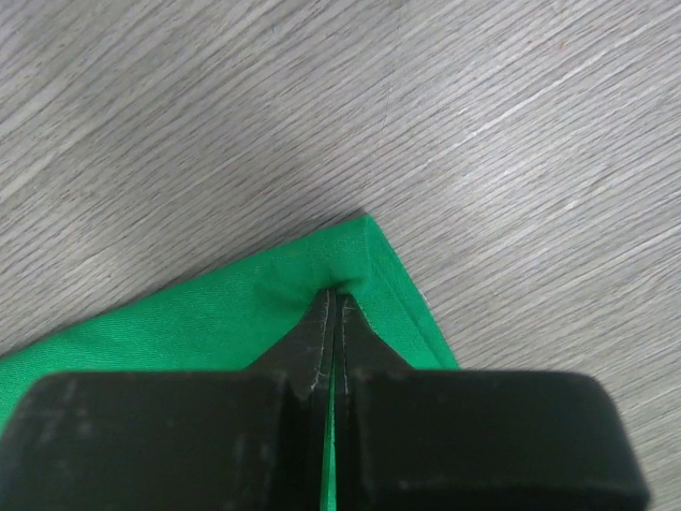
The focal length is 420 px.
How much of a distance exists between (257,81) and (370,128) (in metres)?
0.038

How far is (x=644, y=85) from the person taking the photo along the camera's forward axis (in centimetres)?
13.1

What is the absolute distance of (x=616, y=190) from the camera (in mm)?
142

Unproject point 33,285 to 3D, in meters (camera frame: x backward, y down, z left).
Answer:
(-0.149, 0.011, 0.110)

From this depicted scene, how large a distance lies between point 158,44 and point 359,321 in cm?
10.0

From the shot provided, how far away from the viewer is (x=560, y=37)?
125 mm

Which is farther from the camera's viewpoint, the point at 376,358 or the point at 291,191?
the point at 291,191

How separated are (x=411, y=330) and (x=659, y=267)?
94 millimetres

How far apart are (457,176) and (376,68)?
43mm

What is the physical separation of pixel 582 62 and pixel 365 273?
0.311 ft

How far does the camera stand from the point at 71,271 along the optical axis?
148mm

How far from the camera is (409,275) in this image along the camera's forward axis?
0.151m

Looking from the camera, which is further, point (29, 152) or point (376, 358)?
point (29, 152)

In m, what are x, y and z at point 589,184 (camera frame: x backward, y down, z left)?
(-0.141, -0.024, -0.084)

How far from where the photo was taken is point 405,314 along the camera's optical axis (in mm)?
153

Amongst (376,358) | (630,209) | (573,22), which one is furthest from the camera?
(630,209)

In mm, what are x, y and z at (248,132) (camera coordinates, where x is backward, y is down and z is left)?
(-133, -39, 29)

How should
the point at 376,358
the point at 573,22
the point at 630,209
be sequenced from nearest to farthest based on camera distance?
1. the point at 376,358
2. the point at 573,22
3. the point at 630,209

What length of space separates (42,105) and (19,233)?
4.5cm

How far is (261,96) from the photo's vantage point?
12.9 centimetres

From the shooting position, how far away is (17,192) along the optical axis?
0.138m

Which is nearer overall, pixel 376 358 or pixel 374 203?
pixel 376 358

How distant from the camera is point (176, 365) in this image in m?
0.159
